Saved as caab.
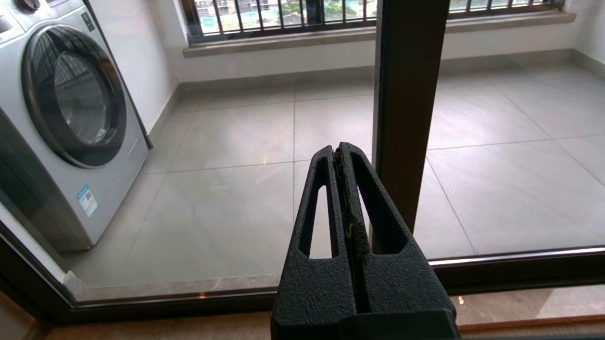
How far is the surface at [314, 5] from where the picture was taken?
1.93 m

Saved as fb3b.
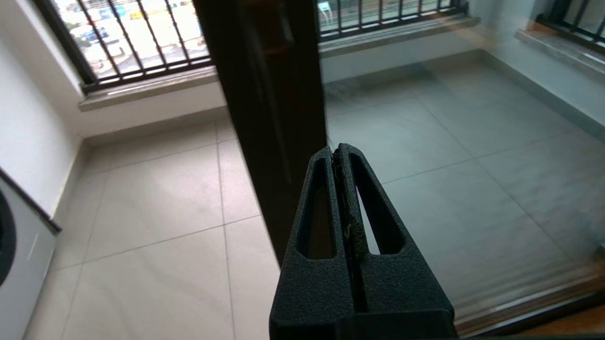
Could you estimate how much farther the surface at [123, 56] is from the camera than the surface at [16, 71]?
0.28 m

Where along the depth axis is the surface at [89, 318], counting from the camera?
1.22 m

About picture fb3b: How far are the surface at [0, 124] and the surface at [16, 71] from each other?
0.31 m

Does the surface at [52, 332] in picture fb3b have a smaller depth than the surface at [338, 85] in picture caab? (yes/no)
Yes

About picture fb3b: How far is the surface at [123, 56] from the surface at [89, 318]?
1.25 m

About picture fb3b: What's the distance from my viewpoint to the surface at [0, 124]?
1.31 m

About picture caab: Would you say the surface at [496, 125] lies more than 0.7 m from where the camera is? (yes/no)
Yes

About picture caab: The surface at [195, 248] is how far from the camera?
1.22 m

